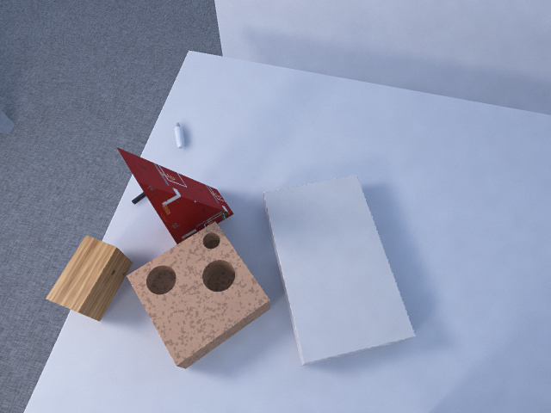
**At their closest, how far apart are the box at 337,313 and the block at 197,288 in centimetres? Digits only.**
2.2

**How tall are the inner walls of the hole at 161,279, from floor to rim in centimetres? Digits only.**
2.6

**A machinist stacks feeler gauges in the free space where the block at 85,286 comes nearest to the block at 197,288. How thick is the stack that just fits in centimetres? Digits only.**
2.3

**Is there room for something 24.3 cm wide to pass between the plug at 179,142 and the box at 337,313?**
no

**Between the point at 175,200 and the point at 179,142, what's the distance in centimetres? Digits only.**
18.5

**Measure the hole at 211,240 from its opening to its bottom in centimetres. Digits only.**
2.6

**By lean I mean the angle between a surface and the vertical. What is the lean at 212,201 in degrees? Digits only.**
26

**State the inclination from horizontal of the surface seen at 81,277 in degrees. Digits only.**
0

